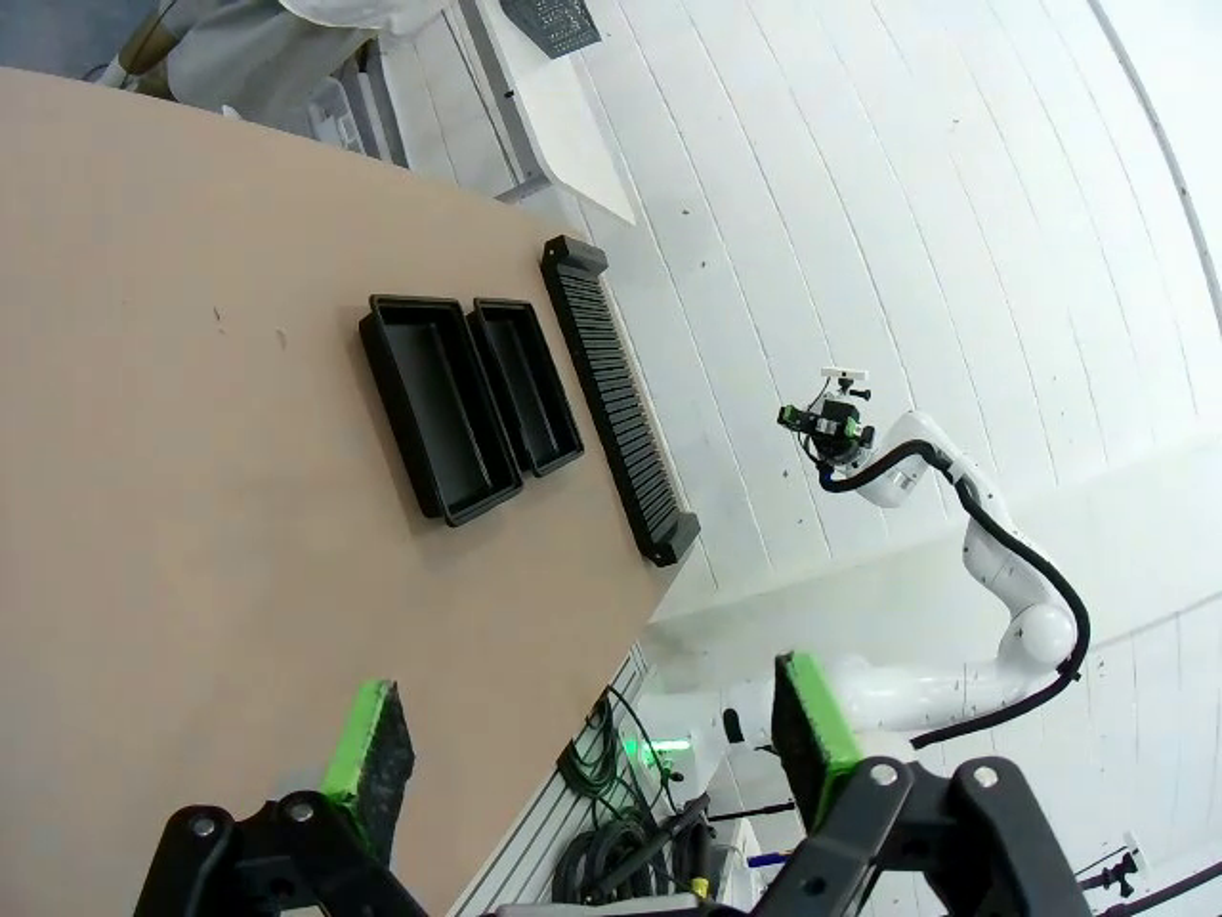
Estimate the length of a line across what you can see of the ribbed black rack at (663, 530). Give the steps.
Real size ≈ 46.9 cm
Edges: (563, 237), (676, 560)
Size in pixels = √((676 − 563)² + (560 − 237)²) = 342 px
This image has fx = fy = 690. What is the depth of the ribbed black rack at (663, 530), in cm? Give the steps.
Distance from the camera = focal length × real size ÷ size in pixels = 690 × 46.9 ÷ 342 = 94.6 cm
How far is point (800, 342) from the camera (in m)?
1.969
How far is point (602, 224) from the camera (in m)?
2.075
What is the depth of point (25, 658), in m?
0.212
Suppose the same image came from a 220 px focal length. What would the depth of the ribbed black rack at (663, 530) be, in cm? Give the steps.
Distance from the camera = focal length × real size ÷ size in pixels = 220 × 46.9 ÷ 342 = 30.2 cm
